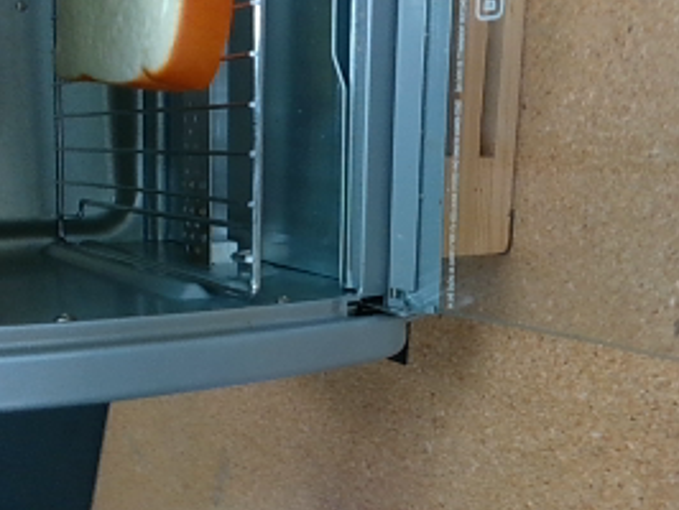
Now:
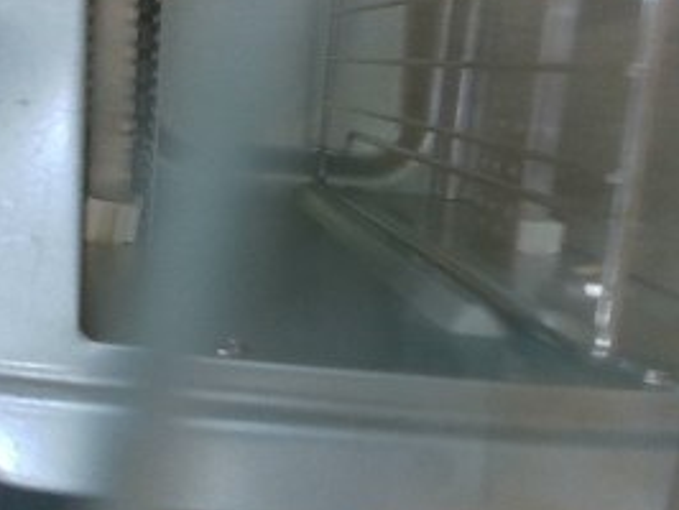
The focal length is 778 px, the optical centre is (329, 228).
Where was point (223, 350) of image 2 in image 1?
[61, 319]
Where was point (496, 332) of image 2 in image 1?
[204, 296]
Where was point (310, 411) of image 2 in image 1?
[115, 340]
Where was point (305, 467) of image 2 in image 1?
[117, 368]
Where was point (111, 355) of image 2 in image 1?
[1, 332]
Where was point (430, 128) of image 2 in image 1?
[139, 190]
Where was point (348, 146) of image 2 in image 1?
[80, 211]
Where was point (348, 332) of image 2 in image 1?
[125, 306]
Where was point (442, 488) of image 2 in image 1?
[187, 365]
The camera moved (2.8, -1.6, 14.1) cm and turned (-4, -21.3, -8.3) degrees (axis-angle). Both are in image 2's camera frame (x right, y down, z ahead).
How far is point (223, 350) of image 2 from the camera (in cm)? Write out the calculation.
In image 1: (61, 319)
Lens distortion: small
With the camera's turn undone = (61, 319) rotated by (4, 21.3, 8.3) degrees = (354, 243)
Disparity in x = 354 - 223 = 131 px
Pixels from centre = 354 - 329 = 25 px
Depth = (focal length · move right - pixels from centre · move ahead) / disparity = (778 · 2.8 - 25 · 14.1) / 131 = (2178.4 - 352.5) / 131 = 1825.9 / 131 = 13.9 cm
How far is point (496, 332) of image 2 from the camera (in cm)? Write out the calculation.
In image 1: (204, 296)
Lens distortion: small
With the camera's turn undone = (204, 296) rotated by (4, 21.3, 8.3) degrees = (491, 244)
Disparity in y = 244 - 332 = -88 px
Pixels from centre = 244 - 228 = 16 px
Depth = (focal length · move down - pixels from centre · move ahead) / disparity = (778 · (-1.6) - 16 · 14.1) / (-88) = (-1244.8 - 225.6) / (-88) = -1470.4 / (-88) = 16.7 cm
